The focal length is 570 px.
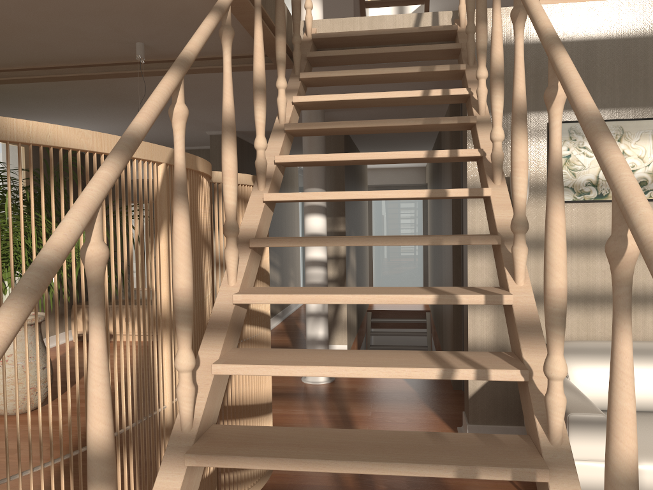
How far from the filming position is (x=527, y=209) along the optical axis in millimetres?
3471

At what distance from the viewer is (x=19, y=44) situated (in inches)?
130

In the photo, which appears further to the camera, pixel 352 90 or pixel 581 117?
pixel 352 90

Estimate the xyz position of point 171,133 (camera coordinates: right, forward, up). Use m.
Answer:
(-1.66, 6.08, 1.20)

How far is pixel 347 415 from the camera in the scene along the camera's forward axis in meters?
4.14

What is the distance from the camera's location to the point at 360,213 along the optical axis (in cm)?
794

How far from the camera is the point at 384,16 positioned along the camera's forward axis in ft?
11.6

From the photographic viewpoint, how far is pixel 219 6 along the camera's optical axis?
176 centimetres

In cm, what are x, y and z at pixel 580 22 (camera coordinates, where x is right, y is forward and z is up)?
(152, 339, 133)

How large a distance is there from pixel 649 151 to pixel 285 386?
3270mm

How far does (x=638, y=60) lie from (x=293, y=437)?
313 cm

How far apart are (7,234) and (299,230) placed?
19.7 ft

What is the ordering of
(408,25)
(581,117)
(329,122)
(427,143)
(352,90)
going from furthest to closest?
(427,143)
(352,90)
(408,25)
(329,122)
(581,117)

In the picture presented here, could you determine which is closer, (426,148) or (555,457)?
(555,457)

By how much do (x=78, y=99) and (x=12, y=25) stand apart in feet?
4.77

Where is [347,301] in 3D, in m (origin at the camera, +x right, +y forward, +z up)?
(0.06, 1.74, -0.17)

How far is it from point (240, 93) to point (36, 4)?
1.74 m

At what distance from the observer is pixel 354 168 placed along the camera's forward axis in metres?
7.10

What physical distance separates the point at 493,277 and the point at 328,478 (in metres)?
1.55

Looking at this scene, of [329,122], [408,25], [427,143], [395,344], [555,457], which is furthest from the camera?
[395,344]

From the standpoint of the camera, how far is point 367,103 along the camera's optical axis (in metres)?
2.86

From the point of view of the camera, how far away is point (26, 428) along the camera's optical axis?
3.97 meters

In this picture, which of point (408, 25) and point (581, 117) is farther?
point (408, 25)
